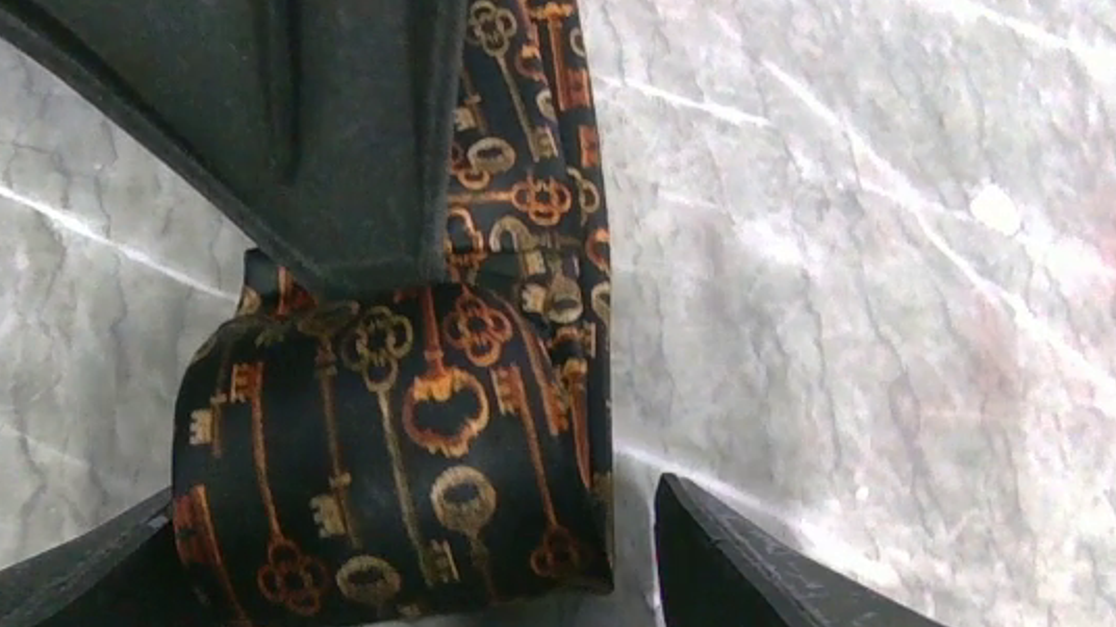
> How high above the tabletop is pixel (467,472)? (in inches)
1.7
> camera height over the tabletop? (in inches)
6.3
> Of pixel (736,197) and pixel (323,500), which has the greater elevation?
pixel (323,500)
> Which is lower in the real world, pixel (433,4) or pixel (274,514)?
pixel (274,514)
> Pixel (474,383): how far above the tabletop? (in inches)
1.8
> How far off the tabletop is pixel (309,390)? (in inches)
1.7
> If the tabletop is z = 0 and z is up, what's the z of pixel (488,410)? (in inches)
1.8
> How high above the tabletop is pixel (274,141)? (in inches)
1.9
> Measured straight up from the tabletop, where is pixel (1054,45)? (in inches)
0.0
